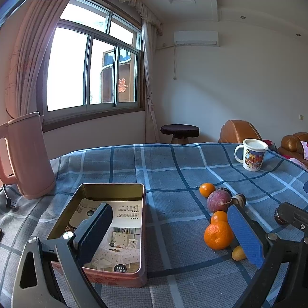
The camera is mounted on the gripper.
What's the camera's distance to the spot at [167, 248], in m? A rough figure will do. 0.19m
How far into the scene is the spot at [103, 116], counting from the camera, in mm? 1598mm
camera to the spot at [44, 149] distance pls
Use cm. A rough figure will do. 35cm
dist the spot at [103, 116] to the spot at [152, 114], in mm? 1126mm
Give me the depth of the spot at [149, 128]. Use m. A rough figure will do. 2.61m
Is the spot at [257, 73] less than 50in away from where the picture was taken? nope
